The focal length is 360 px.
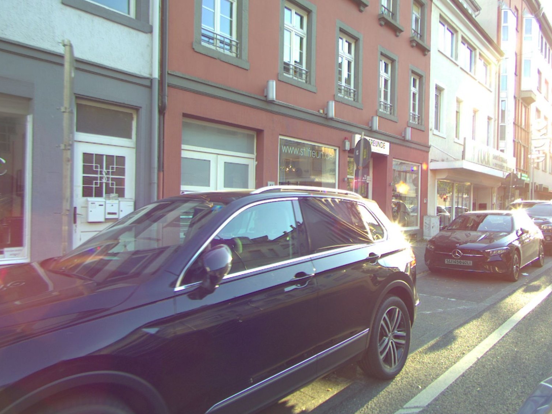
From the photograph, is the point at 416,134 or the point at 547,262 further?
the point at 416,134

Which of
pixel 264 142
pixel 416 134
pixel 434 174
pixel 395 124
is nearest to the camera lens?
pixel 264 142

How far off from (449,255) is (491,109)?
1631 centimetres

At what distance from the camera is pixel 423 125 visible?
1435 cm

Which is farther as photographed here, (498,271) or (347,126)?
(347,126)

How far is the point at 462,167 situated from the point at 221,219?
16.0 m

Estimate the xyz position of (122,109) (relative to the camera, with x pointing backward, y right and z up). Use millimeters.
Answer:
(-6202, -2689, 1640)

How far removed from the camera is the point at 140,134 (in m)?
6.26

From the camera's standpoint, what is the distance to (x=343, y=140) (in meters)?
10.6

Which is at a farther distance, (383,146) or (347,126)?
(383,146)

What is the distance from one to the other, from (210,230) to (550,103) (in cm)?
3938

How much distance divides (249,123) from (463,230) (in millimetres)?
5446

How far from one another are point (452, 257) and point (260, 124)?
5.03m

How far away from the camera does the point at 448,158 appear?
48.1ft

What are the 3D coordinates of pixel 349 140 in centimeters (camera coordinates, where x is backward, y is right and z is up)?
(-1060, 213, 186)

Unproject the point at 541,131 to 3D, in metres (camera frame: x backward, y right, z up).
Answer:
(-27.66, 19.64, 5.36)

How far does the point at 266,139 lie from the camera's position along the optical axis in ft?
27.7

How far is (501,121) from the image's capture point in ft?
71.9

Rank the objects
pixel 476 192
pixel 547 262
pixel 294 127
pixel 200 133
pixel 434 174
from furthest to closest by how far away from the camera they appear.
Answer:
pixel 476 192 → pixel 434 174 → pixel 547 262 → pixel 294 127 → pixel 200 133

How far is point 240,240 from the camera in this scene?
3909mm

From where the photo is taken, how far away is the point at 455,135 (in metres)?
16.8

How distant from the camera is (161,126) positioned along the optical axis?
6.50m

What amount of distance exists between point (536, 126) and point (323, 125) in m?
26.9
